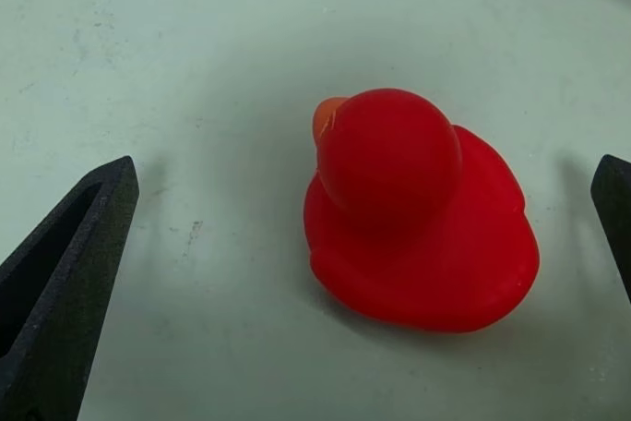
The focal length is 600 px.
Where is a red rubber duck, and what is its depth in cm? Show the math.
Location: (419, 231)
Edge pixels: (305, 198), (527, 222)
Size in the image = sqrt((527 - 305)**2 + (222 - 198)**2) = 223 px
Real size ~ 4.5 cm
Depth = focal length * real size / size in the image = 600 * 4.5 / 223 = 12.1 cm
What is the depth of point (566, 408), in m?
0.13
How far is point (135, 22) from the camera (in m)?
0.17
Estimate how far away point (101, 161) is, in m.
0.16
